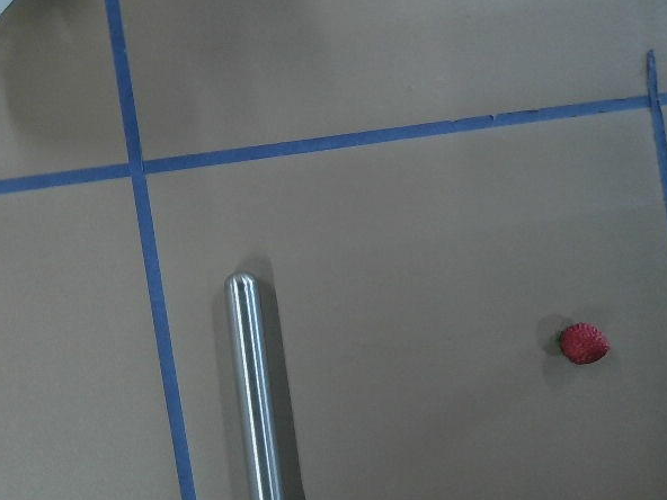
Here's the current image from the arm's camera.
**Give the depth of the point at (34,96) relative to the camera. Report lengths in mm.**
365 mm

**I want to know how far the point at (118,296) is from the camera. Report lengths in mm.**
369 mm

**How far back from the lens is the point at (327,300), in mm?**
385 mm

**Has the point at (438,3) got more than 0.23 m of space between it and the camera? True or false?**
true

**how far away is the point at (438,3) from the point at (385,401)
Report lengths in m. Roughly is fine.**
0.30 m

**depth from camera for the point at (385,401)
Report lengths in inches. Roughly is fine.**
15 in

